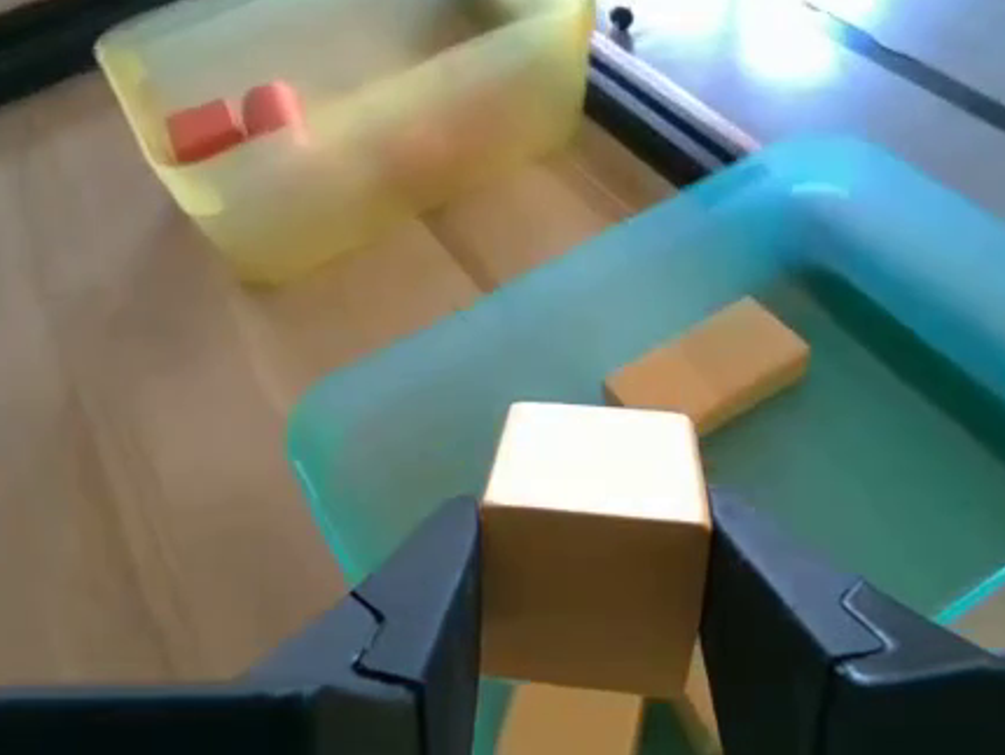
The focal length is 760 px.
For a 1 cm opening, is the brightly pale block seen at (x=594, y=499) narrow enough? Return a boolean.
False
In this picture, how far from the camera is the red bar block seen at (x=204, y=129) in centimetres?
33.3 cm.
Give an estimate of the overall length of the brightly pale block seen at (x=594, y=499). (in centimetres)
4.0 cm.
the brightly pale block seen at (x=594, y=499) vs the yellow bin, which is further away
The yellow bin.
